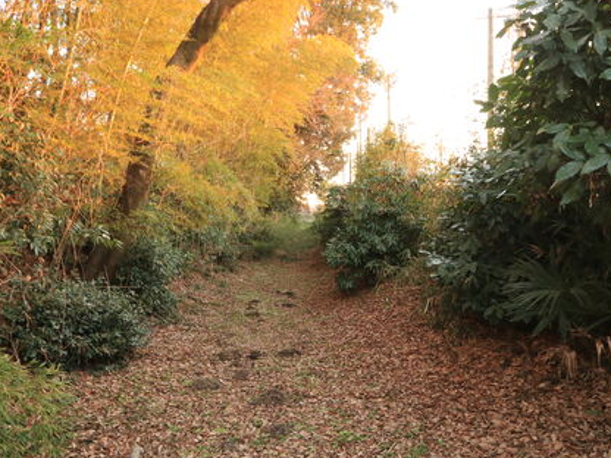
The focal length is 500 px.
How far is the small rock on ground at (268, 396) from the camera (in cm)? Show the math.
Opposite edges: (252, 398), (289, 397)
Real span: about 25.2 cm
Span in pixels = sqrt((289 - 252)^2 + (398 - 397)^2) = 37 px
Depth = focal length * real span / span in pixels = 500 * 25.2 / 37 = 340.5 cm
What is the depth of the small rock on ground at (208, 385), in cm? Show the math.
Opposite edges: (189, 384), (223, 384)
Real span: about 24.9 cm
Span in pixels = 223 - 189 = 34 px
Depth = focal length * real span / span in pixels = 500 * 24.9 / 34 = 366.2 cm
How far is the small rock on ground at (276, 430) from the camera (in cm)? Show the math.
Opposite edges: (262, 432), (293, 429)
Real span: about 18.2 cm
Span in pixels = sqrt((293 - 262)^2 + (432 - 429)^2) = 31 px
Depth = focal length * real span / span in pixels = 500 * 18.2 / 31 = 293.5 cm
